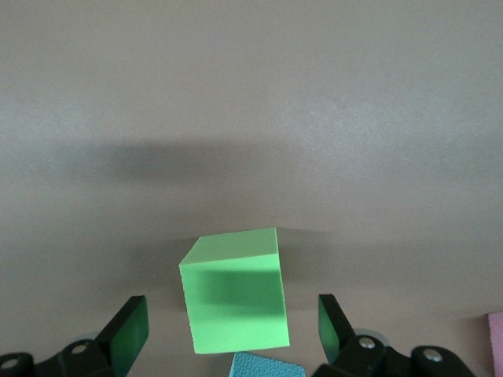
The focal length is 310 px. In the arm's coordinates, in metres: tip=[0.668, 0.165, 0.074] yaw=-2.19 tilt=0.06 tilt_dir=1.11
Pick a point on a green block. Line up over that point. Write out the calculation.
Green block: at (231, 271)
Where the gripper would land: (236, 287)
Error right in the image: about -0.003 m
Error up in the image: about 0.009 m
Image right, in the arm's axes = (cos(yaw), sin(yaw)) = (cos(-2.19), sin(-2.19)) = (-0.580, -0.814)
Image up, in the arm's axes = (-sin(yaw), cos(yaw)) = (0.814, -0.580)
Move = error right * image right + error up * image up = -0.003 * (-0.580, -0.814) + 0.009 * (0.814, -0.580) = (0.009, -0.003) m
Goal = tip + move = (0.668, 0.165) + (0.009, -0.003) = (0.677, 0.162) m
Distance to move = sqrt(0.009^2 + (-0.003)^2) = 0.009 m
Lined up to begin with (within 0.02 m)? 0.009 < 0.02, so yes
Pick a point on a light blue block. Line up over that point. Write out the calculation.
Light blue block: at (247, 364)
Where the gripper would land: (236, 287)
Error right in the image: about 0.002 m
Error up in the image: about -0.088 m
Image right, in the arm's axes = (cos(yaw), sin(yaw)) = (cos(-2.19), sin(-2.19)) = (-0.580, -0.814)
Image up, in the arm's axes = (-sin(yaw), cos(yaw)) = (0.814, -0.580)
Move = error right * image right + error up * image up = 0.002 * (-0.580, -0.814) + (-0.088) * (0.814, -0.580) = (-0.073, 0.049) m
Goal = tip + move = (0.668, 0.165) + (-0.073, 0.049) = (0.595, 0.214) m
Distance to move = sqrt((-0.073)^2 + 0.049^2) = 0.088 m
Lined up to begin with (within 0.02 m)? 0.088 >= 0.02, so no
